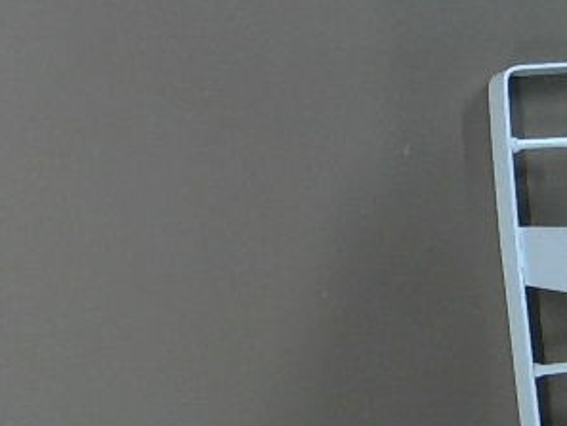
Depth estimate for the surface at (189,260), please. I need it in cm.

approx. 31.3 centimeters

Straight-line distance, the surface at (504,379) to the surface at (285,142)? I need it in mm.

approx. 115 millimeters

